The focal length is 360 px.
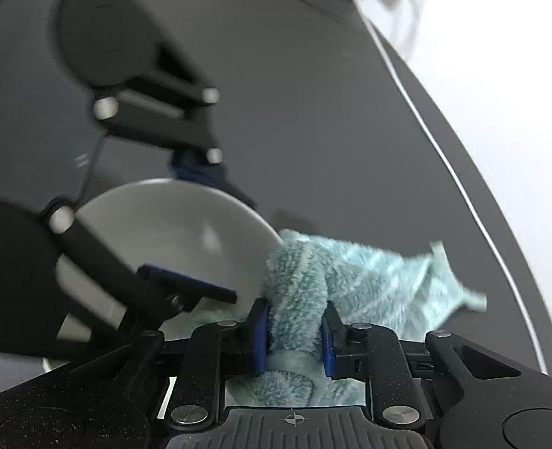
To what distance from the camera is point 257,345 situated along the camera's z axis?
0.096 meters

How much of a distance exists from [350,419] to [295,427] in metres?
0.010

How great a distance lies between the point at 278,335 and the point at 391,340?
4.0 cm

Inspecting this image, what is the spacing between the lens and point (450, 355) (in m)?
0.075

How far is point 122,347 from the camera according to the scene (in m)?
0.080

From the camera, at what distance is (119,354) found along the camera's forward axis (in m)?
0.078

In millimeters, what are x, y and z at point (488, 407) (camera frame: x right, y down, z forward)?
(41, 35, 53)

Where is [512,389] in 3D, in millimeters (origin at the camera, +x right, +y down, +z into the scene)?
(49, 34, 57)

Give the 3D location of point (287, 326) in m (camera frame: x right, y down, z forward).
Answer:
(0.003, 0.033, 0.113)

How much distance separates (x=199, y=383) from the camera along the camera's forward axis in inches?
2.69

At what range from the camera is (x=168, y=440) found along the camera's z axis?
0.052 meters

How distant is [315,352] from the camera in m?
0.111

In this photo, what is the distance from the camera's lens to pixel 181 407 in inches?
2.37

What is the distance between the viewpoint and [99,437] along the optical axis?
48mm
